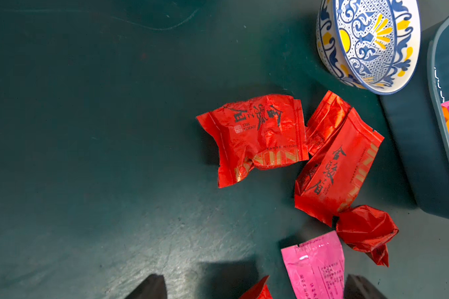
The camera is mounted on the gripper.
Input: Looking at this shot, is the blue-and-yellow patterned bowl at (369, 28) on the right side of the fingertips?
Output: yes
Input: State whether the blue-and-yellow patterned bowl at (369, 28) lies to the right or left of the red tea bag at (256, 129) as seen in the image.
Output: right
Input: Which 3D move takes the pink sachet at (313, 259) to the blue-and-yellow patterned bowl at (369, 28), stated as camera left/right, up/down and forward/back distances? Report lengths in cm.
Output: right by 6.7 cm, up by 21.7 cm, forward by 3.0 cm
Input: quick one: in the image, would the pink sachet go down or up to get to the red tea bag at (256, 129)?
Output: up
